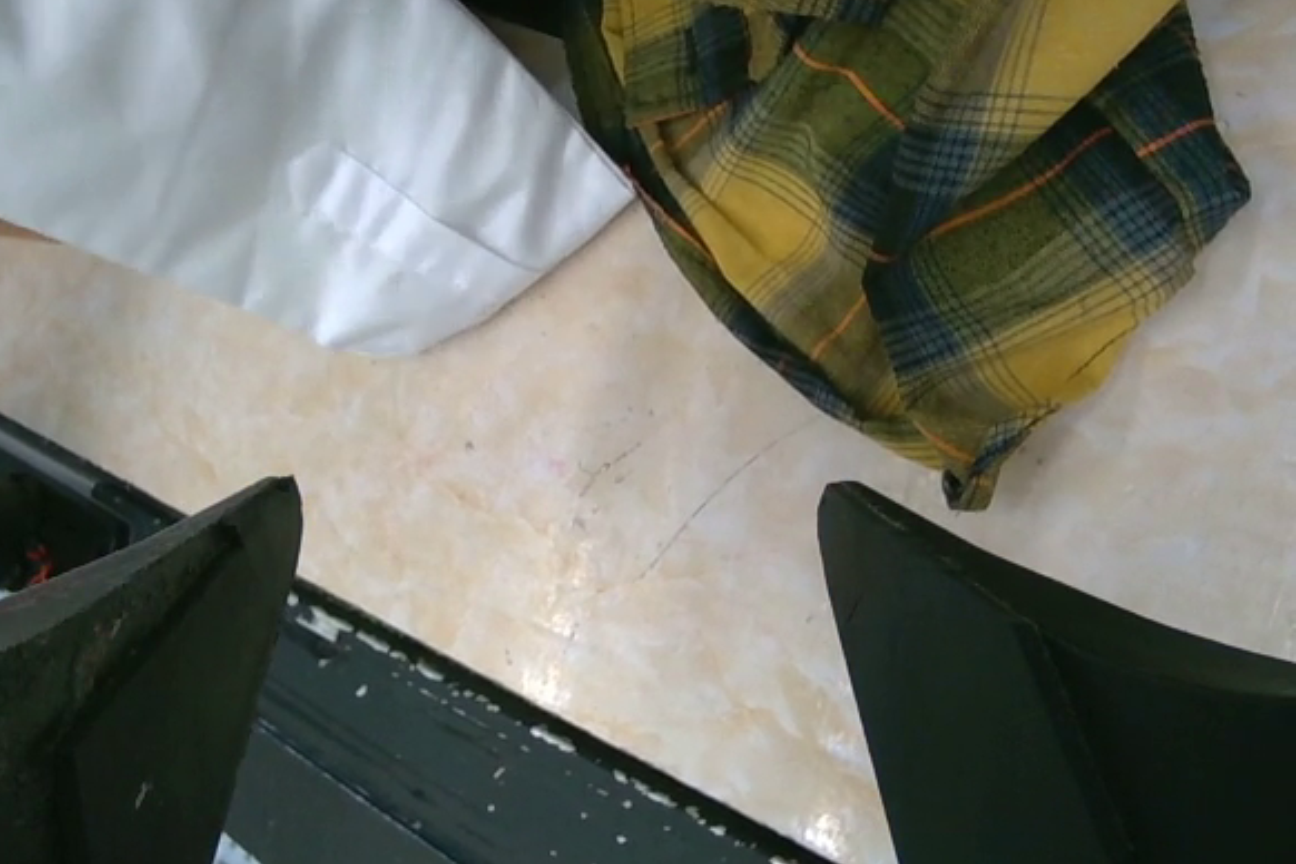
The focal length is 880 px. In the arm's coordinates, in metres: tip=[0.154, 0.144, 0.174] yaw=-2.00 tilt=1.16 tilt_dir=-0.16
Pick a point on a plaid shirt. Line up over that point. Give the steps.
Plaid shirt: at (887, 70)
Going straight down, the gripper lands at: (825, 530)
Gap right in the picture ≈ 0.037 m
Gap up in the picture ≈ 0.135 m
Picture right, in the arm's axes = (cos(yaw), sin(yaw)) = (cos(-2.00), sin(-2.00)) = (-0.416, -0.909)
Picture up, in the arm's axes = (-sin(yaw), cos(yaw)) = (0.909, -0.416)
Move = gap right × picture right + gap up × picture up = 0.037 × (-0.416, -0.909) + 0.135 × (0.909, -0.416) = (0.107, -0.090) m
New position = tip + move = (0.154, 0.144) + (0.107, -0.090) = (0.261, 0.054) m
Distance to move = √(0.107² + (-0.090)²) = 0.140 m
Already lined up (within 0.02 m)? 0.140 ≥ 0.02, so no
